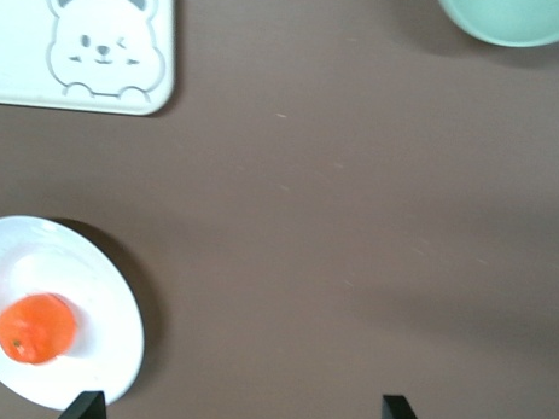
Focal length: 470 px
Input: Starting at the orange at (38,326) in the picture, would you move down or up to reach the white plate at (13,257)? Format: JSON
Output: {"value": "up"}
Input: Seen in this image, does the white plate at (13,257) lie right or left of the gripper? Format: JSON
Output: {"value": "left"}
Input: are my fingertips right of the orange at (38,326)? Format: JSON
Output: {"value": true}
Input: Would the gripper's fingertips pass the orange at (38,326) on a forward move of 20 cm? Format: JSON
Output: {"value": false}
